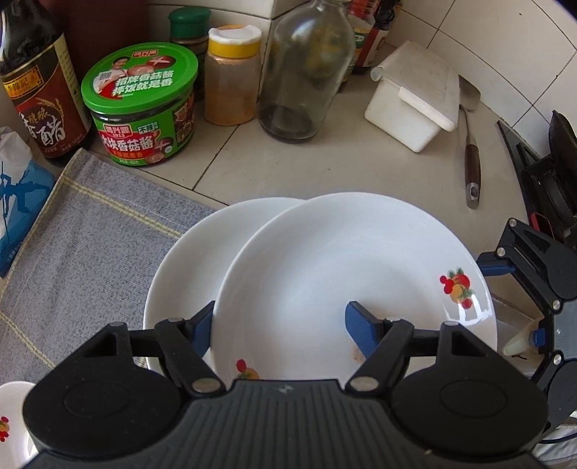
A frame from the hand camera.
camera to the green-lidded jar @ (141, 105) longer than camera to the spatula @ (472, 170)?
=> No.
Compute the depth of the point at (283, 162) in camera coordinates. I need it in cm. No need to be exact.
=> ~25 centimeters.
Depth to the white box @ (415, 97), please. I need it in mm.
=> ~235 millimeters.
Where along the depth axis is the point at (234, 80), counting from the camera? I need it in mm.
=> ~212 millimeters.
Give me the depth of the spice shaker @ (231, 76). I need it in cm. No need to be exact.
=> ~21 centimeters.
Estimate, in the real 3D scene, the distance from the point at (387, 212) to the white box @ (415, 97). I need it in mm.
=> ~173 millimeters.
